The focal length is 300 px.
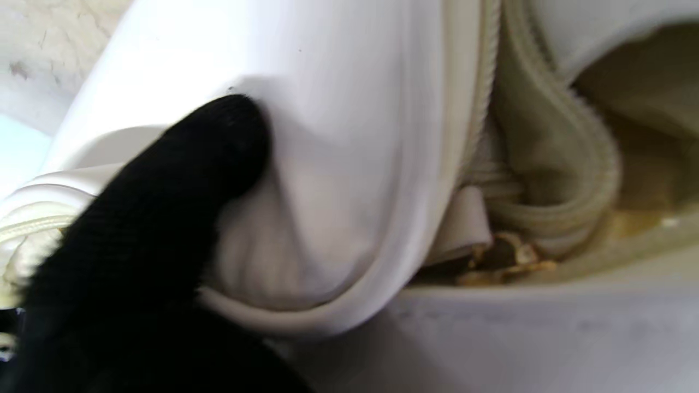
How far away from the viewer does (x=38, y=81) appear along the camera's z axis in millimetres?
344

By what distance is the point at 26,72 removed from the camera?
332mm

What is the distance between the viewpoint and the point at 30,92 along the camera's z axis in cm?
39.7

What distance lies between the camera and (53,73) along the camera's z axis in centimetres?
30.8

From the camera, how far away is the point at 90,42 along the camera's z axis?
230 mm

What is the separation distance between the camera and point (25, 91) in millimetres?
399

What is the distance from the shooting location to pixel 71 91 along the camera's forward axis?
0.344 meters

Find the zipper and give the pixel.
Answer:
(552, 125)
